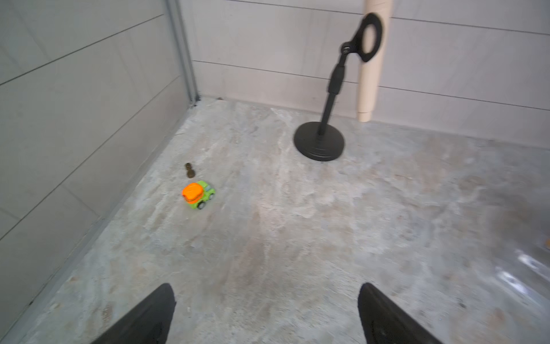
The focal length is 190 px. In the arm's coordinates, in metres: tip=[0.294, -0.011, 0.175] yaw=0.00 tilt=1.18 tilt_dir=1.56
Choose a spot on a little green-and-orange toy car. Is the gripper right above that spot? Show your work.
Little green-and-orange toy car: at (198, 195)
Where the gripper would land: (257, 333)
Error right in the picture ~ -0.097 m
Error up in the picture ~ 0.163 m
Picture right, in the arm's axes = (cos(yaw), sin(yaw)) = (cos(0.00), sin(0.00)) = (1.000, 0.000)
Picture up, in the arm's axes = (-sin(yaw), cos(yaw)) = (0.000, 1.000)
Move = error right * picture right + error up * picture up = -0.097 * (1.000, 0.000) + 0.163 * (0.000, 1.000) = (-0.097, 0.163) m
Goal = tip + move = (0.294, -0.011) + (-0.097, 0.163) = (0.197, 0.152) m
Distance to move = sqrt((-0.097)**2 + 0.163**2) = 0.190 m
Lined up (within 0.02 m)? 0.190 >= 0.02, so no
